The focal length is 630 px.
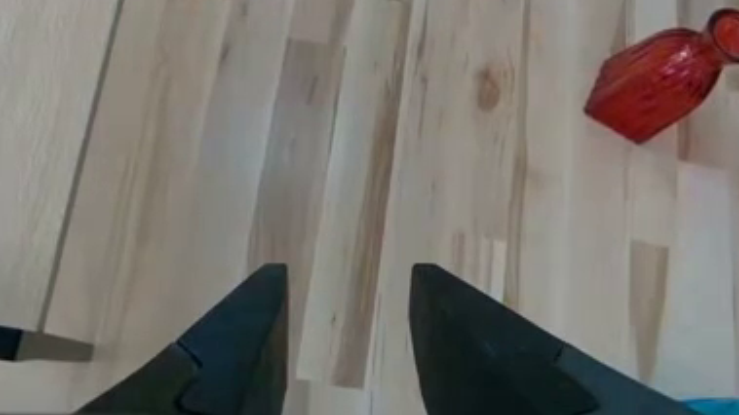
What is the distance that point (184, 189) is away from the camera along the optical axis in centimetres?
40.2

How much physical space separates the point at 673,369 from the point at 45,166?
42.7 centimetres

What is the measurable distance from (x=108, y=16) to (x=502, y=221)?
29.7cm

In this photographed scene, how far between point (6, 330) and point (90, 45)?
0.126m

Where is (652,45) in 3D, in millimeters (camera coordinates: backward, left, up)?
(-450, -192, 111)

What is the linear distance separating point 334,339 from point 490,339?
338 mm

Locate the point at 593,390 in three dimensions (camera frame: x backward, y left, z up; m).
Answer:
(-0.067, -0.022, -0.019)

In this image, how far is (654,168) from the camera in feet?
1.638

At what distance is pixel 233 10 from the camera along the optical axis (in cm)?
43.9

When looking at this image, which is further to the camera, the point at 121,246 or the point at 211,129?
the point at 211,129

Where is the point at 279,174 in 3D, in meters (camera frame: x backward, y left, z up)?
(-0.422, 0.061, 0.022)

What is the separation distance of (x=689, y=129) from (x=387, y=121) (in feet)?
0.799

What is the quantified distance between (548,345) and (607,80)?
1.478 ft

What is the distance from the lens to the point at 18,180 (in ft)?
0.789

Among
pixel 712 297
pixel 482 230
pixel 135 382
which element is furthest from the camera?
pixel 712 297

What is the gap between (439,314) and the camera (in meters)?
0.090

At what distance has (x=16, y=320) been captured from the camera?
23.0 cm

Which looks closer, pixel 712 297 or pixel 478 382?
pixel 478 382

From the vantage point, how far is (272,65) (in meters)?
0.437

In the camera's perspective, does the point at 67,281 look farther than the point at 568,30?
No

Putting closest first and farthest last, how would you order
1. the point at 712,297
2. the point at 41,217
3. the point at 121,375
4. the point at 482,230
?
the point at 41,217
the point at 121,375
the point at 482,230
the point at 712,297

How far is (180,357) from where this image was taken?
70mm

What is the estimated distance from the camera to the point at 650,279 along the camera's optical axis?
18.80 inches
